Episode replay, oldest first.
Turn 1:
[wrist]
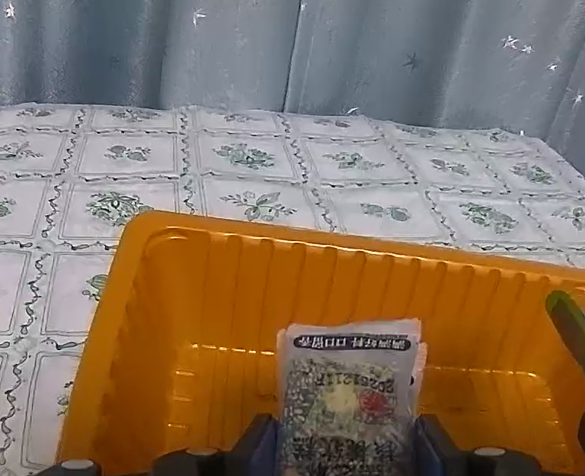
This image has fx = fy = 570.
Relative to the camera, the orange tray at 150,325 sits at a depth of 0.25 meters.
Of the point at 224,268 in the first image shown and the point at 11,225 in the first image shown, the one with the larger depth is the point at 11,225 in the first image shown.
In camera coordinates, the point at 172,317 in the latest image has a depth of 0.28 meters.
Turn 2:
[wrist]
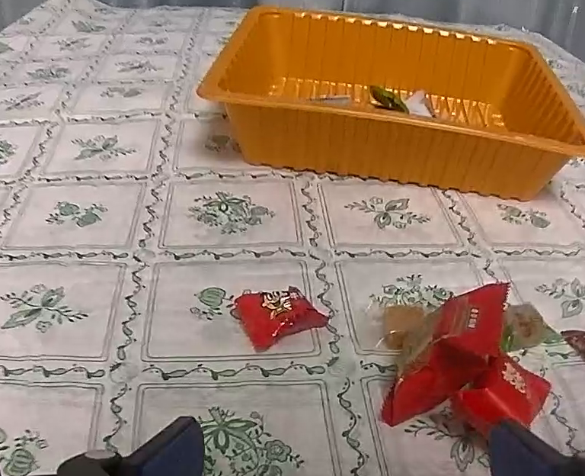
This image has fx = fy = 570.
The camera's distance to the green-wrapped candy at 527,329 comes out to 0.28 meters.
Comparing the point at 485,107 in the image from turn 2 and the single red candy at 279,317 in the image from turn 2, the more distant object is the point at 485,107 in the image from turn 2.
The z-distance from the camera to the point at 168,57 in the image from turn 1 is 0.55 meters.
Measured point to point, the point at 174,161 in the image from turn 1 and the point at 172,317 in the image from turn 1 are 0.21 meters apart.
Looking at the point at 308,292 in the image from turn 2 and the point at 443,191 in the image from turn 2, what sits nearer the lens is the point at 308,292 in the image from turn 2.
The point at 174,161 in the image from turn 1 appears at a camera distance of 0.46 meters.
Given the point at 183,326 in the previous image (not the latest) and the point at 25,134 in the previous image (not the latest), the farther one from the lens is the point at 25,134 in the previous image (not the latest).
